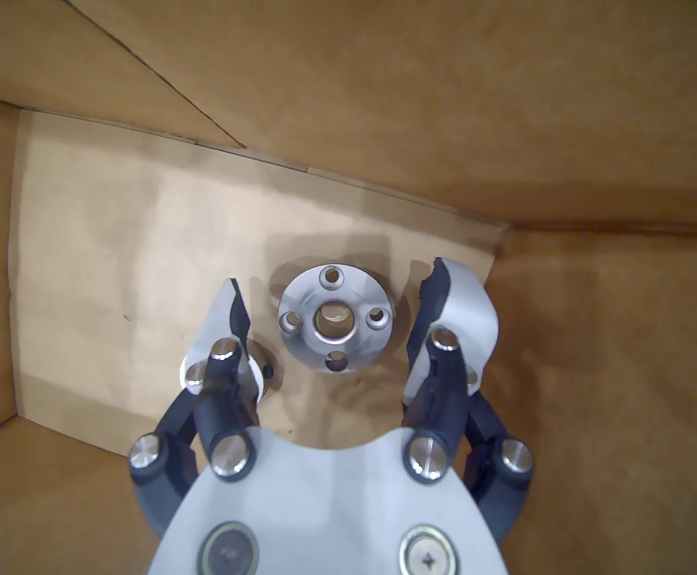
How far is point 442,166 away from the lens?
0.080 meters

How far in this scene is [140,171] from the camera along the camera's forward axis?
0.135 meters

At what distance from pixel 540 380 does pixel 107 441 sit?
265 mm

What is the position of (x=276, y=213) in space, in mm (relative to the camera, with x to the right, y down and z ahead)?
(-33, -36, 137)

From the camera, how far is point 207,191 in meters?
0.136

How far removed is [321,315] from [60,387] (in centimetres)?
19.4

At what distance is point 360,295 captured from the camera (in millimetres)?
121

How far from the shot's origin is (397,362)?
152 mm

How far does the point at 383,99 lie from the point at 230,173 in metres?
0.107

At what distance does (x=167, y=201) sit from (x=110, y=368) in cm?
11.6

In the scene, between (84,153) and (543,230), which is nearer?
(543,230)

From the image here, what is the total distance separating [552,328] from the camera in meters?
0.093

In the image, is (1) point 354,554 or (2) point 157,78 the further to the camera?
(2) point 157,78

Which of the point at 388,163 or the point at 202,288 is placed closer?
the point at 388,163

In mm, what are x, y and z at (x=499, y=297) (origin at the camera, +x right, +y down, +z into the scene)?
(83, 9, 129)

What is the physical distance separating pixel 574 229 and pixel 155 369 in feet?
0.751

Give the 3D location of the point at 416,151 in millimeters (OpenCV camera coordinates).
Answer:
(23, -37, 73)

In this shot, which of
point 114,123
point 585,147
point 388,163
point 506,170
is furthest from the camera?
point 114,123

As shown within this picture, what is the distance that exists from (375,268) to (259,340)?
79mm

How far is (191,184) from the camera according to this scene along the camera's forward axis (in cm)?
13.6

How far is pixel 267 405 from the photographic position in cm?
16.1

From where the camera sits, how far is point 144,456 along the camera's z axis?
0.062 metres

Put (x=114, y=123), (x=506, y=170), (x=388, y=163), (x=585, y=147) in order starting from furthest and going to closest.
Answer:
(x=114, y=123)
(x=388, y=163)
(x=506, y=170)
(x=585, y=147)
